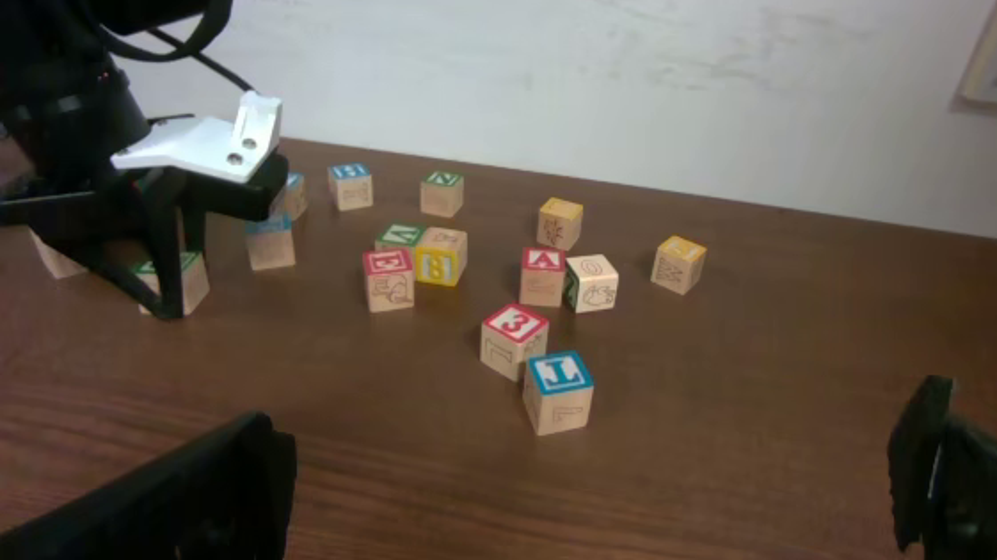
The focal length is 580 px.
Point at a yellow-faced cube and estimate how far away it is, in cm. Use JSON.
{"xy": [681, 256], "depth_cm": 44.5}
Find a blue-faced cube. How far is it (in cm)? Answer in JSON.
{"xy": [558, 381], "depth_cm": 31.0}
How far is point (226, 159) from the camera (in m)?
0.31
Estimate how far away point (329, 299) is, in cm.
39.9
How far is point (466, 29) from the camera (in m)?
0.57
